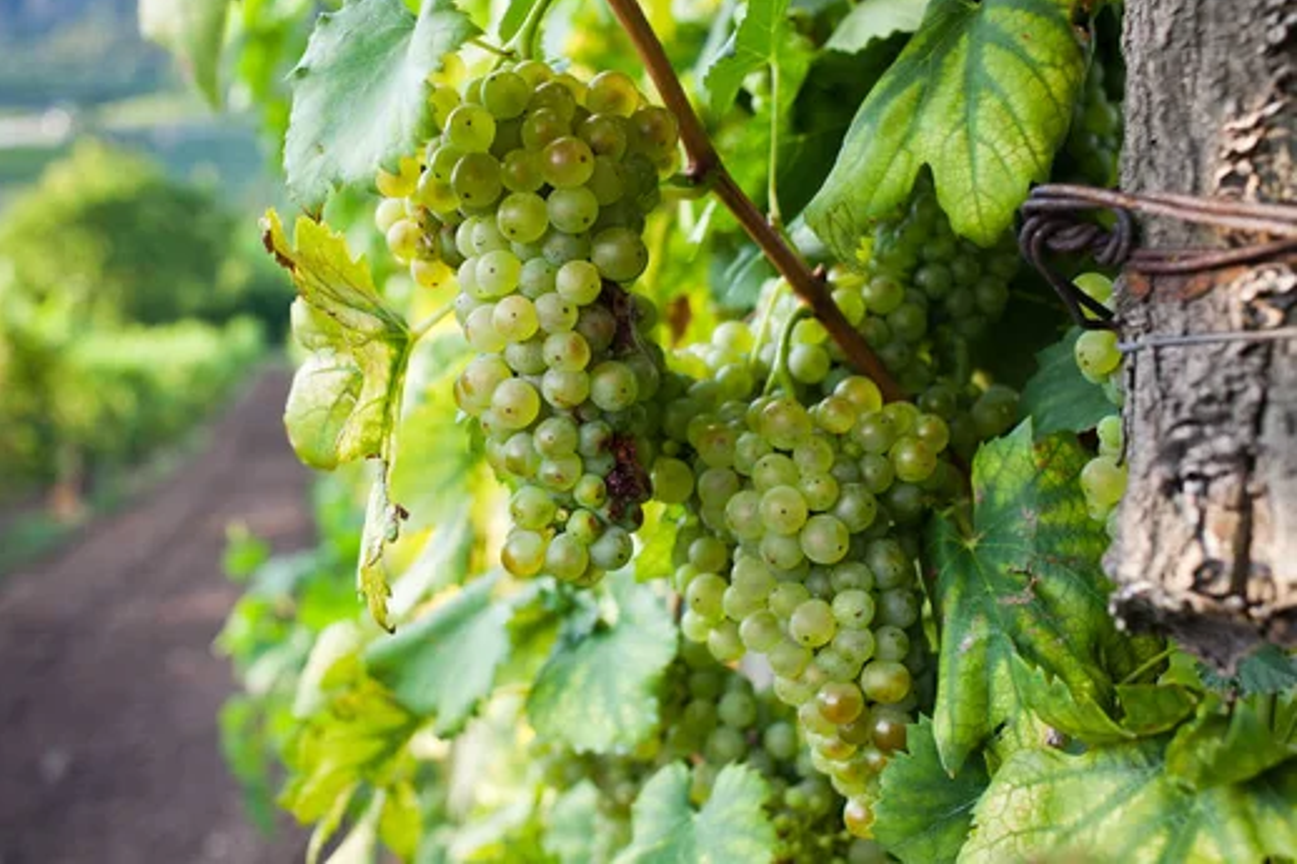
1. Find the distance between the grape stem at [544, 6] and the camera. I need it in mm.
roughly 565 mm
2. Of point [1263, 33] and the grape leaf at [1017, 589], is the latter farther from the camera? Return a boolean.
true
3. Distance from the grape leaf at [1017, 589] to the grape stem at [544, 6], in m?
roughly 0.223 m
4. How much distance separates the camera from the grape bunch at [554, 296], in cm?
roughly 53.9 cm
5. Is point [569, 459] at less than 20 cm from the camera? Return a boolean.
false
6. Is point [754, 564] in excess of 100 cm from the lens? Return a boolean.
false
